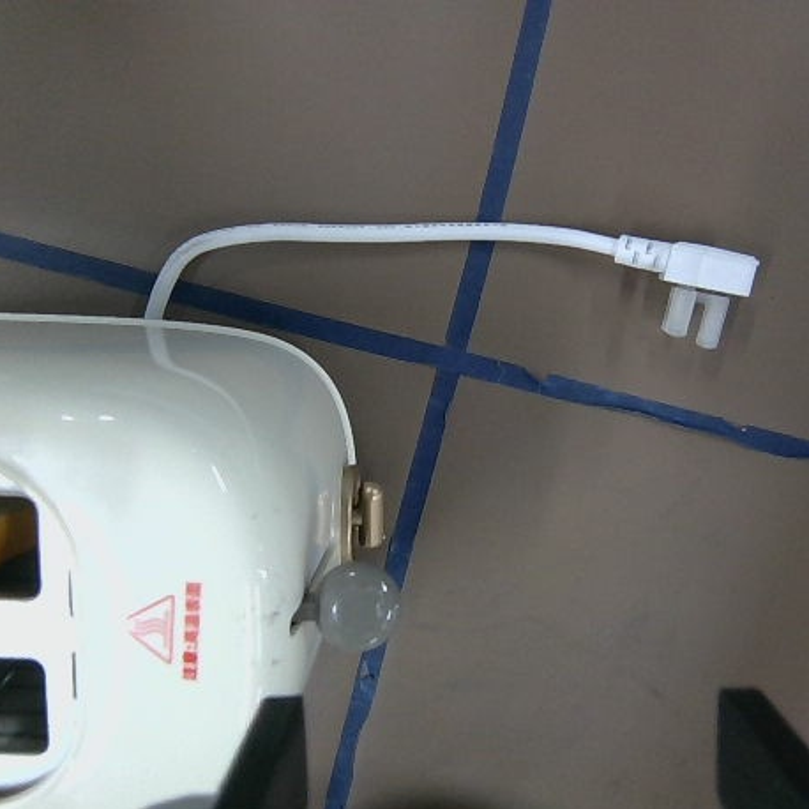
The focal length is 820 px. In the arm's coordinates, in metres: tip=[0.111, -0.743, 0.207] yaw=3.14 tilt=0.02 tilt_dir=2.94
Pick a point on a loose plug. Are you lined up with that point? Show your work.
Loose plug: pixel (698, 283)
Spot straight below the gripper: (469, 514)
Error right in the image ≈ 0.089 m
Error up in the image ≈ 0.096 m
Image right, in the arm's axes = (cos(yaw), sin(yaw)) = (cos(3.14), sin(3.14)) = (-1.000, 0.002)
Image up, in the arm's axes = (-sin(yaw), cos(yaw)) = (-0.002, -1.000)
Move = error right × image right + error up × image up = 0.089 × (-1.000, 0.002) + 0.096 × (-0.002, -1.000) = (-0.089, -0.096) m
Goal = tip + move = (0.111, -0.743) + (-0.089, -0.096) = (0.022, -0.839) m
Length of the move = √((-0.089)² + (-0.096)²) = 0.131 m
Lined up (within 0.02 m)? 0.131 ≥ 0.02, so no
